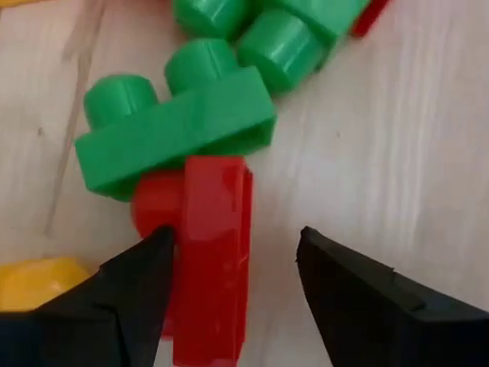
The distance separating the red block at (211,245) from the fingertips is 2.3 centimetres.
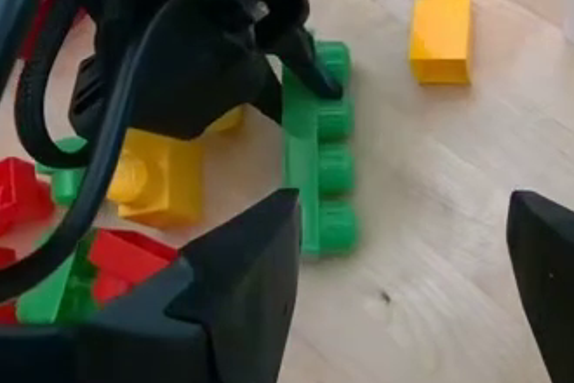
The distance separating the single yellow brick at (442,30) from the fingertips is 20.5 centimetres.
